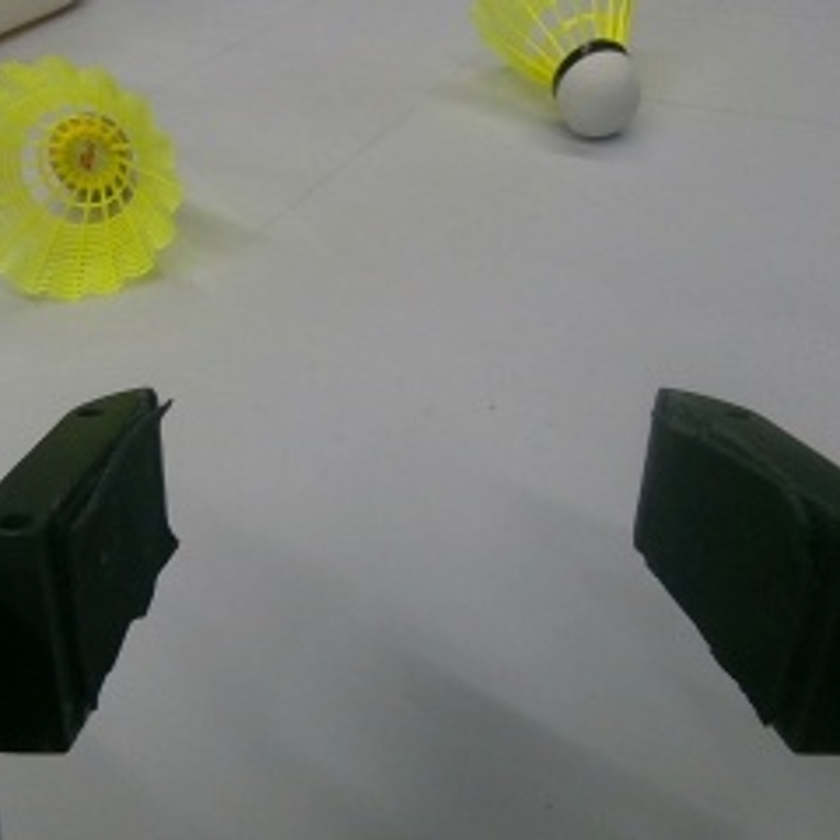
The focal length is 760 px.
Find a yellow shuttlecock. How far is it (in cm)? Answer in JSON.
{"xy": [57, 180], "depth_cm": 24.6}
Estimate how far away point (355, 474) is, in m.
0.163
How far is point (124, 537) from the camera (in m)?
0.084
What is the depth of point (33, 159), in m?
0.230
